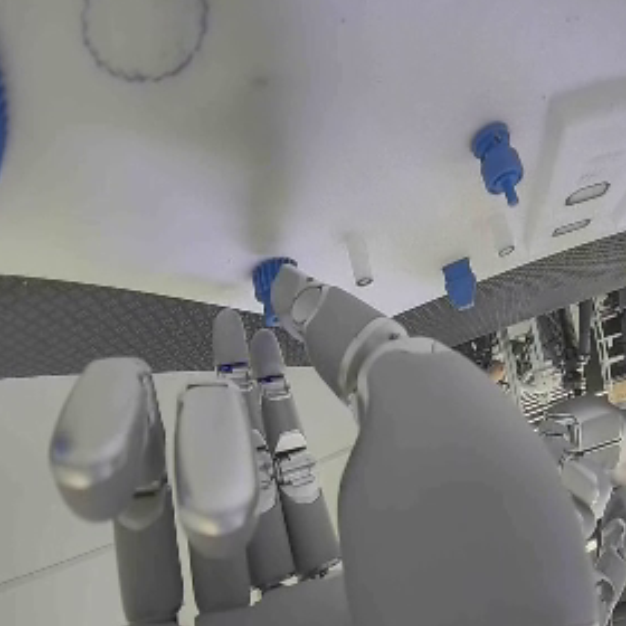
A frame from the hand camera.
| the point at (571, 264) camera distance | 24.0 centimetres |
| camera range to the point at (162, 240) | 10.7 centimetres |
| the point at (323, 124) depth value | 8.1 centimetres |
| the point at (463, 220) distance to camera | 14.2 centimetres |
| depth reading for the point at (162, 358) | 23.7 centimetres |
| viewer distance to the point at (188, 361) | 26.5 centimetres |
